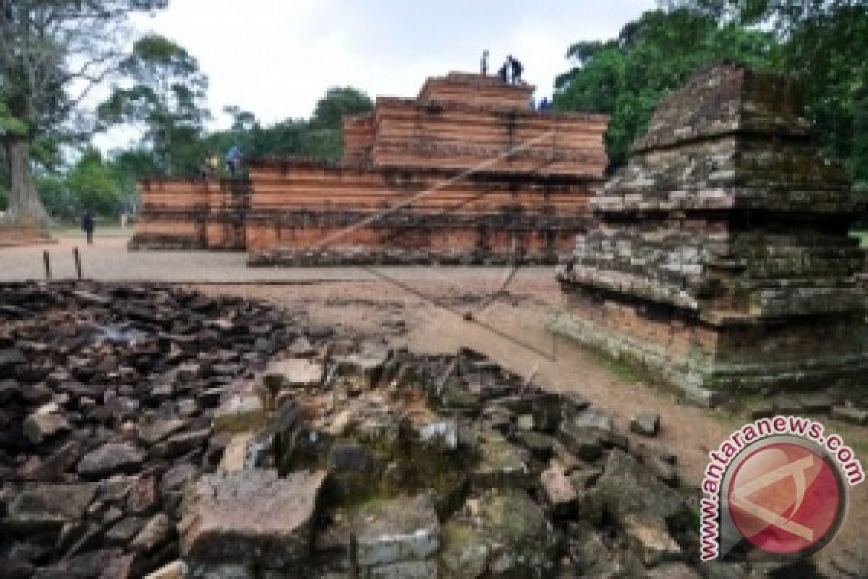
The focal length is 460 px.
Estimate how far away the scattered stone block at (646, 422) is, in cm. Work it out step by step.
Edge pixels: (629, 424), (660, 424)
Physical size ≈ 23.5 cm
Size in the image = 660 − 629 = 31 px
Depth = focal length × physical size / size in the image = 460 × 23.5 / 31 = 348.7 cm
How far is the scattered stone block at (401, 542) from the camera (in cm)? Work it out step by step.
Edge pixels: (350, 537), (440, 537)
Physical size ≈ 32.7 cm
Size in the image = 440 − 350 = 90 px
Depth = focal length × physical size / size in the image = 460 × 32.7 / 90 = 167.1 cm
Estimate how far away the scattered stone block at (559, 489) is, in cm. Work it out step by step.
Edge pixels: (547, 465), (572, 516)
Physical size ≈ 27.9 cm
Size in the image = √((572 − 547)² + (516 − 465)²) = 57 px
Depth = focal length × physical size / size in the image = 460 × 27.9 / 57 = 225.2 cm
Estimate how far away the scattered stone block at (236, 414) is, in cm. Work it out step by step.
Edge pixels: (213, 419), (266, 412)
Physical size ≈ 29.0 cm
Size in the image = √((266 − 213)² + (419 − 412)²) = 53 px
Depth = focal length × physical size / size in the image = 460 × 29.0 / 53 = 251.7 cm
